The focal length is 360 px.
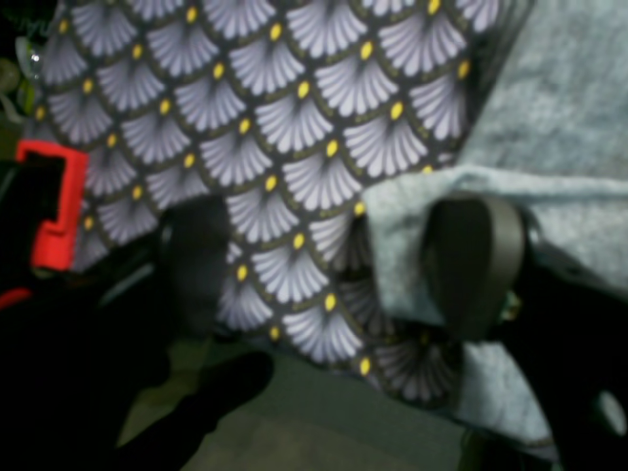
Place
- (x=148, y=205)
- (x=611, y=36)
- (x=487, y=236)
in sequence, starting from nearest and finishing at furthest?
(x=487, y=236)
(x=611, y=36)
(x=148, y=205)

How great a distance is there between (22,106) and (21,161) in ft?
2.393

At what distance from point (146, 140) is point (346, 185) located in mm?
96

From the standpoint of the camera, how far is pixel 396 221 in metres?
0.129

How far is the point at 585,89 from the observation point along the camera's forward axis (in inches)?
4.80

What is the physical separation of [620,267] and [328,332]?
0.108m

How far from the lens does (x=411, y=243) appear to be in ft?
0.419

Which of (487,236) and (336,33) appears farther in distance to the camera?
(336,33)

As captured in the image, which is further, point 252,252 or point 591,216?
point 252,252

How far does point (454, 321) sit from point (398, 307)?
50mm

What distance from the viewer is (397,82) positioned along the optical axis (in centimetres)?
13.9

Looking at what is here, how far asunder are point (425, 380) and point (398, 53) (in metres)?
0.130

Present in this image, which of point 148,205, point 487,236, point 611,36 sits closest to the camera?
point 487,236

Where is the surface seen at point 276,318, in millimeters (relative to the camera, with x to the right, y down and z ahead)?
(-16, 35, 151)

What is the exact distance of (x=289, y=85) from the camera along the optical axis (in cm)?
15.1

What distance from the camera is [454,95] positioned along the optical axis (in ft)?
0.438

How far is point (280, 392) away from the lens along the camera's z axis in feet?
3.218

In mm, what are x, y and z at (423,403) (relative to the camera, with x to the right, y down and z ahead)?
(44, 67, 138)

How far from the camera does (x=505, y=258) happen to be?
7.0cm

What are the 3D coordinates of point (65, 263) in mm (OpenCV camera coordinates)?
(-118, 14, 176)

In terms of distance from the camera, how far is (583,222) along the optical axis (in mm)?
120

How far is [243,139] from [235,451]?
3.577ft
